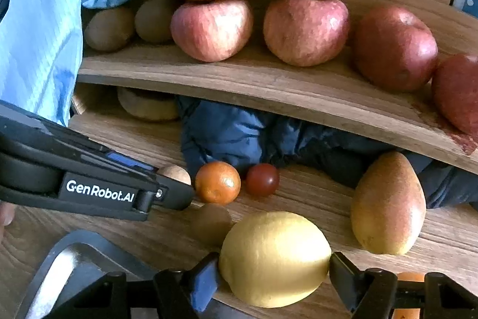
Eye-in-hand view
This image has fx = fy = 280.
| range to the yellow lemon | 12 cm |
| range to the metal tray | 17 cm |
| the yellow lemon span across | 5 cm |
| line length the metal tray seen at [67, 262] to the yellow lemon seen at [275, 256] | 17 cm |
